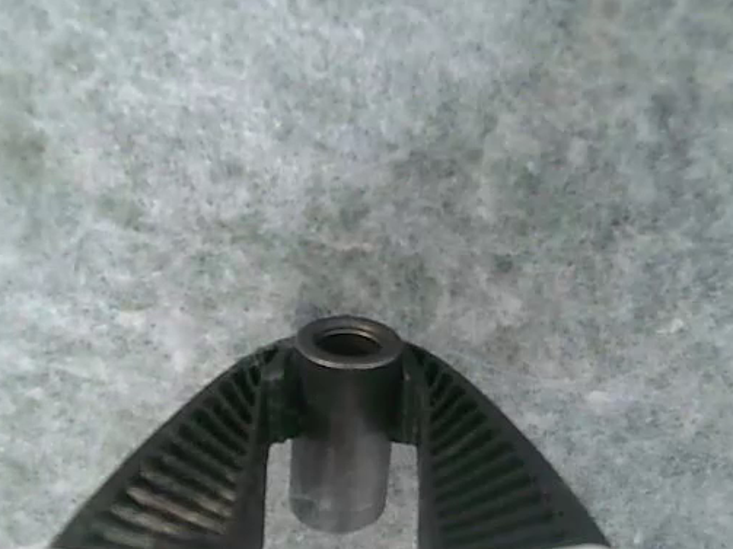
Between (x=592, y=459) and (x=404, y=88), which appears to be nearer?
(x=404, y=88)

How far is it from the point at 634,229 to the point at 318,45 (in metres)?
0.07

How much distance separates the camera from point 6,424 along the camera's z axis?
0.450ft

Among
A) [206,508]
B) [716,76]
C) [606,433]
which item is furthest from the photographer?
[606,433]

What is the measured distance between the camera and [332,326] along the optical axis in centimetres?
12.2

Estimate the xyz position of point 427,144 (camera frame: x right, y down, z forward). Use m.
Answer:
(0.011, -0.023, 0.117)

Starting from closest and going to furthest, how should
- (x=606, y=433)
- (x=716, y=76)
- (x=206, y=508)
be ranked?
(x=206, y=508)
(x=716, y=76)
(x=606, y=433)

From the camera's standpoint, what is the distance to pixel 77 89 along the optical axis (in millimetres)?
116

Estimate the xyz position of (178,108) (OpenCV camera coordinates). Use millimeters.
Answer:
(-33, -29, 117)

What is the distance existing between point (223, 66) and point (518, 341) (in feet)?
0.25

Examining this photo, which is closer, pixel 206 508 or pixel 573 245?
pixel 206 508

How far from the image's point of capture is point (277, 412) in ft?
0.37

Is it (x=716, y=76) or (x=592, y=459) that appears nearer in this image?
(x=716, y=76)

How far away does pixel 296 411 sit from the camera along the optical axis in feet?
0.38

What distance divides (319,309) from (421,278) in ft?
0.07

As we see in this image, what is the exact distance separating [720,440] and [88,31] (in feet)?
0.47

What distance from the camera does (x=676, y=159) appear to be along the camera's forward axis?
11.7cm

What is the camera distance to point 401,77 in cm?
11.4

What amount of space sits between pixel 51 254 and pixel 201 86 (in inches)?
1.70

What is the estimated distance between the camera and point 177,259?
126 millimetres

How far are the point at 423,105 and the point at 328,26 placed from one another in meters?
0.02

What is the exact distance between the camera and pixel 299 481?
12.2cm

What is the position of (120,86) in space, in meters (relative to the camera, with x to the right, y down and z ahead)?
(-0.043, -0.033, 0.116)
